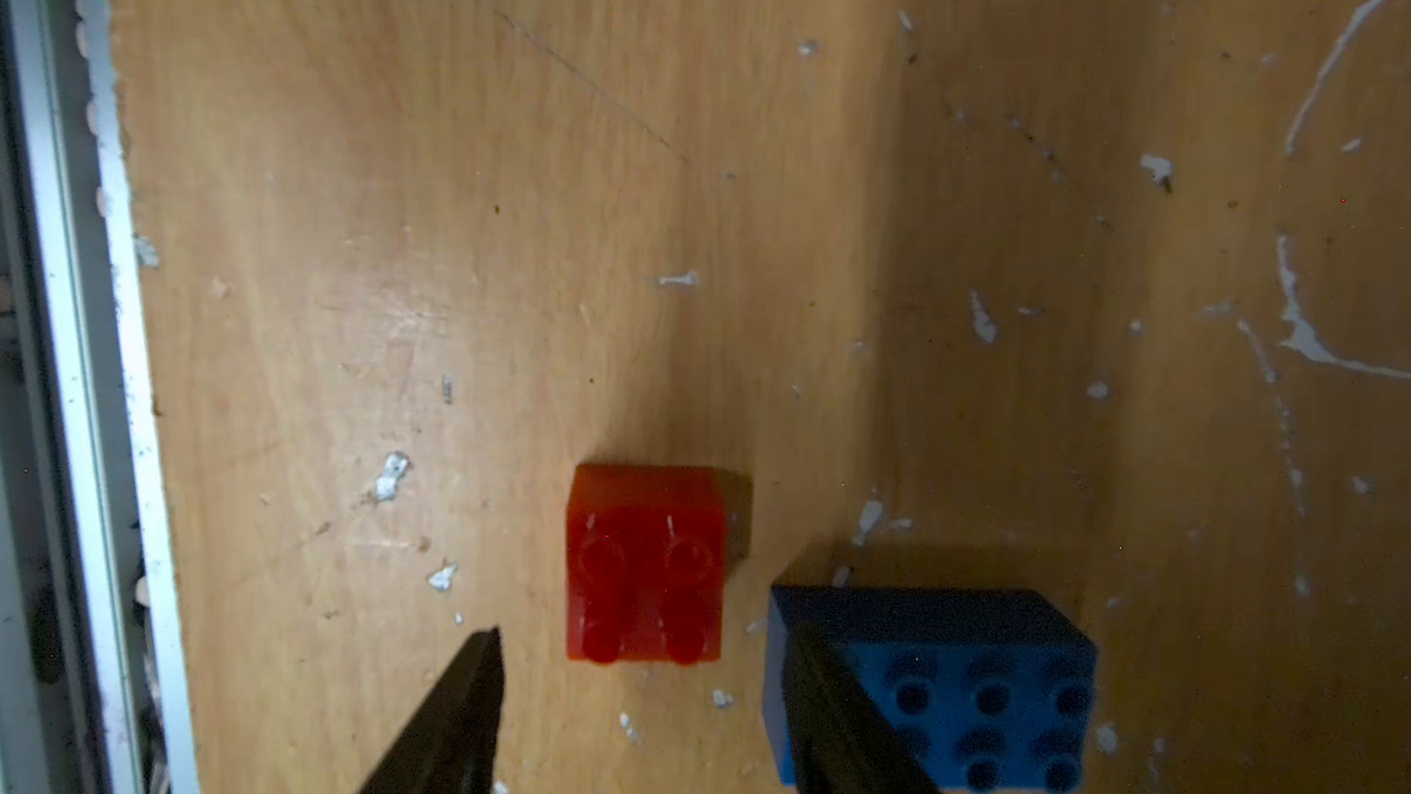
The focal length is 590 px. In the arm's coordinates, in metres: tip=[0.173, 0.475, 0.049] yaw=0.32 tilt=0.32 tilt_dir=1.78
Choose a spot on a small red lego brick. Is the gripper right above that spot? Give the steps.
Small red lego brick: pixel (644, 564)
Where the gripper would land: (627, 587)
Error right in the image ≈ 0.003 m
Error up in the image ≈ 0.004 m
Image right, in the arm's axes = (cos(yaw), sin(yaw)) = (cos(0.32), sin(0.32)) = (0.949, 0.315)
Image up, in the arm's axes = (-sin(yaw), cos(yaw)) = (-0.315, 0.949)
Move = error right × image right + error up × image up = 0.003 × (0.949, 0.315) + 0.004 × (-0.315, 0.949) = (0.002, 0.005) m
Goal = tip + move = (0.173, 0.475) + (0.002, 0.005) = (0.175, 0.480) m
Distance to move = √(0.002² + 0.005²) = 0.005 m
Lined up (within 0.02 m)? 0.005 < 0.02, so yes
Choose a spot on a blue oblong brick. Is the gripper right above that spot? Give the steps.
Blue oblong brick: pixel (958, 687)
Where the gripper would land: (627, 587)
Error right in the image ≈ 0.068 m
Error up in the image ≈ -0.021 m
Image right, in the arm's axes = (cos(yaw), sin(yaw)) = (cos(0.32), sin(0.32)) = (0.949, 0.315)
Image up, in the arm's axes = (-sin(yaw), cos(yaw)) = (-0.315, 0.949)
Move = error right × image right + error up × image up = 0.068 × (0.949, 0.315) + (-0.021) × (-0.315, 0.949) = (0.071, 0.001) m
Goal = tip + move = (0.173, 0.475) + (0.071, 0.001) = (0.244, 0.476) m
Distance to move = √(0.071² + 0.001²) = 0.071 m
Lined up (within 0.02 m)? 0.071 ≥ 0.02, so no
